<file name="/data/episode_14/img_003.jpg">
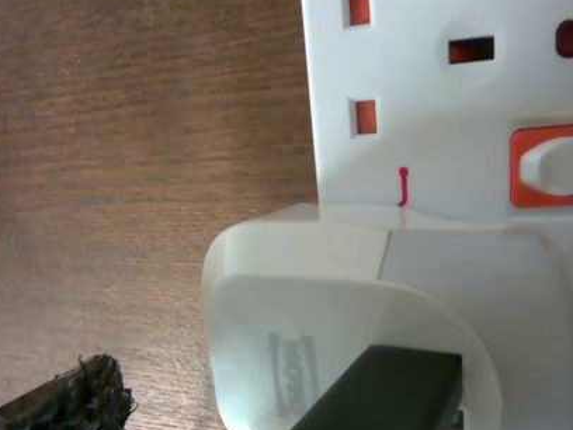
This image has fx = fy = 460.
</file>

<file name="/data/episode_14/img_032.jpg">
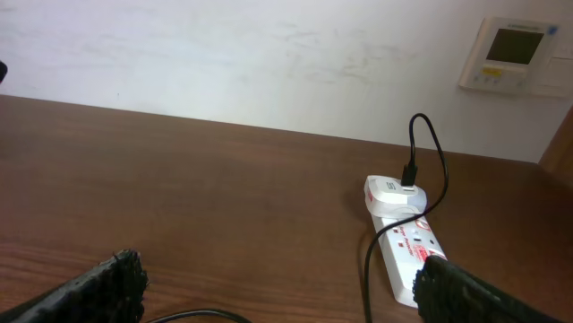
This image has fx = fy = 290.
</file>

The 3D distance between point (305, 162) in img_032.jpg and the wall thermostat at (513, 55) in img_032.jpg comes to 429 mm.
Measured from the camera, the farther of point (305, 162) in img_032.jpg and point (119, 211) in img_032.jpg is point (305, 162) in img_032.jpg.
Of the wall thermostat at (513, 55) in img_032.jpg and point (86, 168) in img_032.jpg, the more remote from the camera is the wall thermostat at (513, 55) in img_032.jpg.
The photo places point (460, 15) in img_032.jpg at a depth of 511 mm.
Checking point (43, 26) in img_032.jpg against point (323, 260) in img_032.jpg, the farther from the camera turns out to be point (43, 26) in img_032.jpg.
